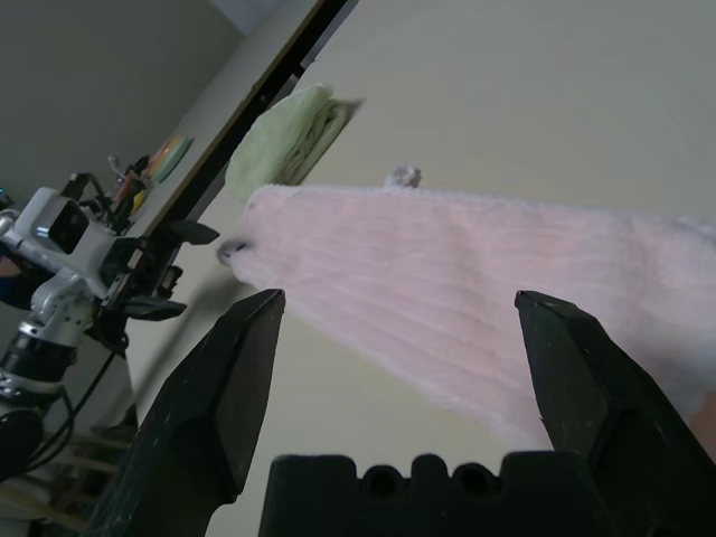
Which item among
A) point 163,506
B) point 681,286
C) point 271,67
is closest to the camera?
point 163,506

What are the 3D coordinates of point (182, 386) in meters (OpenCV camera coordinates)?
(-0.032, 0.022, 0.083)

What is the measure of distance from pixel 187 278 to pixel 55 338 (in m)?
0.206

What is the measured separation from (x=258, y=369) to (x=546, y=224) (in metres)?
0.197

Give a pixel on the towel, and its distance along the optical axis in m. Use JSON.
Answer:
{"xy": [481, 280], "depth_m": 0.255}

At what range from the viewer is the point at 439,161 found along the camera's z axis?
0.356 m

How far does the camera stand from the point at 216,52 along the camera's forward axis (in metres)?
2.282

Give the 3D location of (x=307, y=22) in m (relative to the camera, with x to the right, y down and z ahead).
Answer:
(-0.131, -0.713, 1.267)

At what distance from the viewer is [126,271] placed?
1.406 ft

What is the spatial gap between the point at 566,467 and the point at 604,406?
0.020m

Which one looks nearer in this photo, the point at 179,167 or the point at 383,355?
the point at 383,355

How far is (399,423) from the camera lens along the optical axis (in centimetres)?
23.9

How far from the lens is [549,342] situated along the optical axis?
0.104 meters

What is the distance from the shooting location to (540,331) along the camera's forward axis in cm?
10.9

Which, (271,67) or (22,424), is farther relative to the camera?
(271,67)

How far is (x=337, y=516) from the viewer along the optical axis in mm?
58

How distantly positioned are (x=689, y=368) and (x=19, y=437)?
1.880 ft

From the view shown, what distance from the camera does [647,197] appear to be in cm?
21.3
